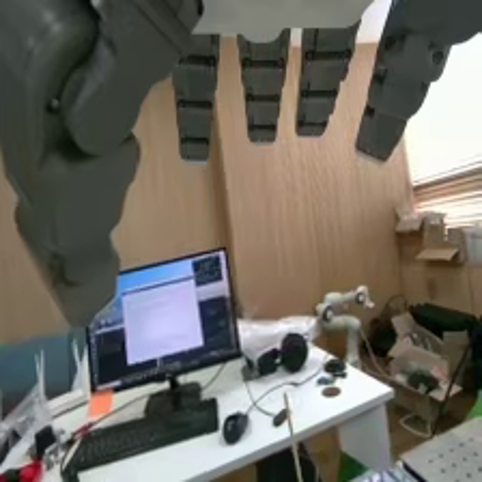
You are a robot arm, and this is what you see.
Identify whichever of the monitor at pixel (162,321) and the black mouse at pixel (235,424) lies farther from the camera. the monitor
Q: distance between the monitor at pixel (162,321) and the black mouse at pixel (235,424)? 41.7 cm
